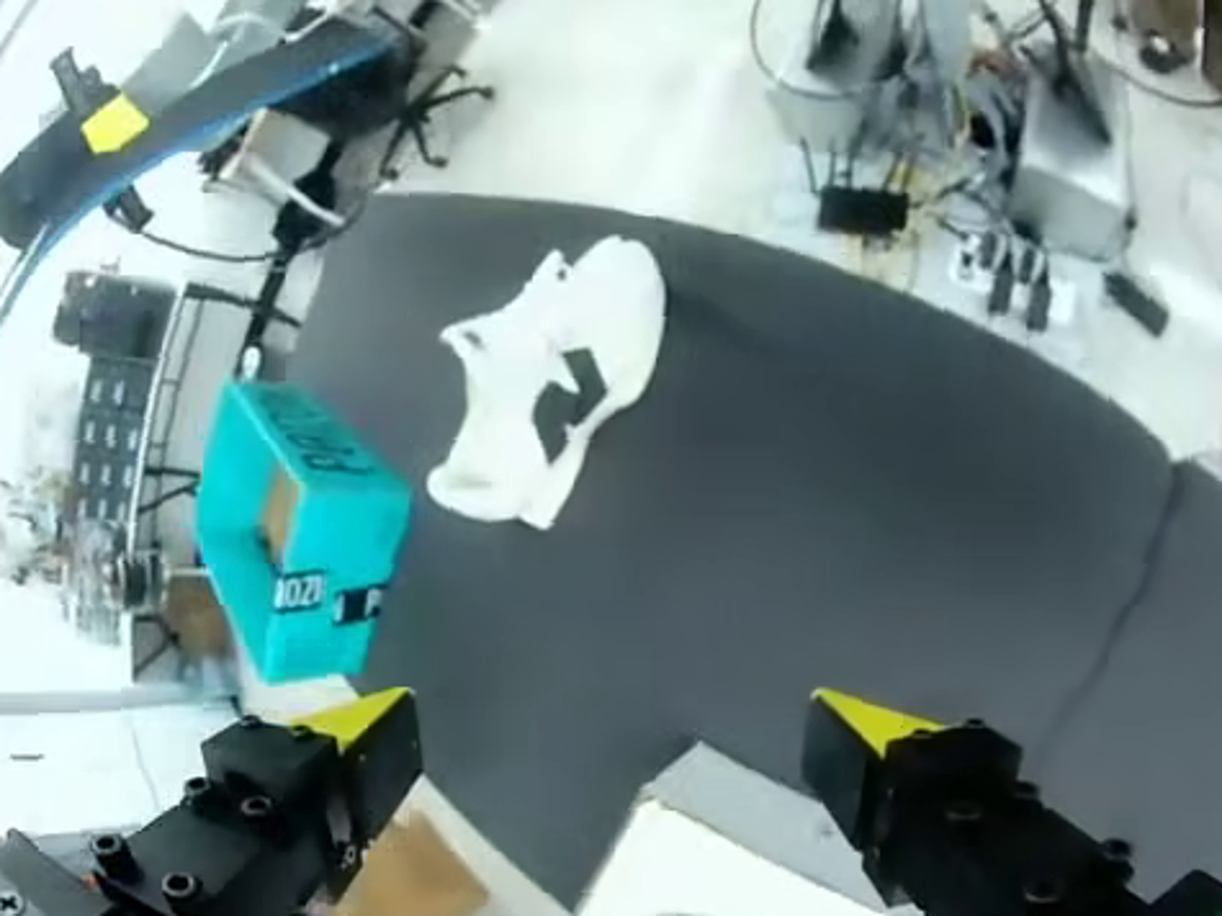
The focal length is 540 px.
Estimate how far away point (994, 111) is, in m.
0.662
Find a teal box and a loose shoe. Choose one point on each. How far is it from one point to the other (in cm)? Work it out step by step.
Teal box: at (307, 531), depth ≈ 51.8 cm
Loose shoe: at (551, 379), depth ≈ 43.9 cm
Gap in the image plane ≈ 31.0 cm
Depth gap = 51.8 - 43.9 = 7.9 cm
Distance = sqrt(gap in the image plane^2 + depth gap^2) = sqrt(31.0^2 + 7.9^2) = 32.0 cm
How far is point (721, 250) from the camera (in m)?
0.454
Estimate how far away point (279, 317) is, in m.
2.510
